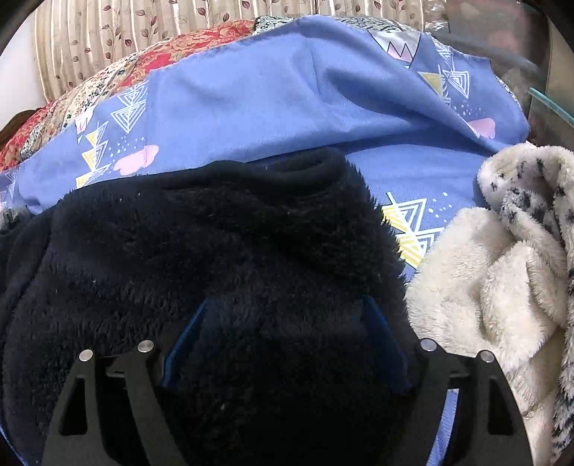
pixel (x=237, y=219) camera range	12.7 centimeters.
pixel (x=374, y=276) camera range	11.3 centimeters.
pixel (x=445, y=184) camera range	21.0 centimeters.
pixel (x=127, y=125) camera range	26.4 centimeters.
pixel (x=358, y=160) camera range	24.7 centimeters.
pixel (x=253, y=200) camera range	12.5 centimeters.
